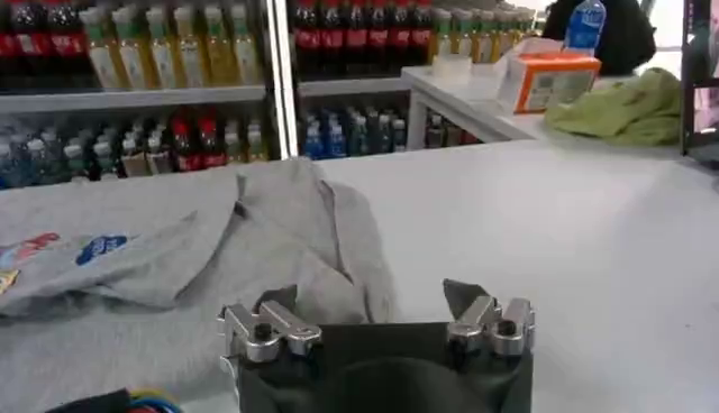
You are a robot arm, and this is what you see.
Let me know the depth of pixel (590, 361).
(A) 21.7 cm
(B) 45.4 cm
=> (A)
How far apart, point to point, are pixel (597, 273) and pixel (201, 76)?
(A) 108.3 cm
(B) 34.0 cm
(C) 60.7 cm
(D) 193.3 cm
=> (A)
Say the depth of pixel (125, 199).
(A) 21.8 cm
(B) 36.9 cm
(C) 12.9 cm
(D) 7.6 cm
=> (B)
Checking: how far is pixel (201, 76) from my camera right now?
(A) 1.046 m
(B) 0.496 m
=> (A)
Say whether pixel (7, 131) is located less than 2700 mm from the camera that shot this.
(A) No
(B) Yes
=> (B)
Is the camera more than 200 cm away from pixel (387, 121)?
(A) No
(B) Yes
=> (A)
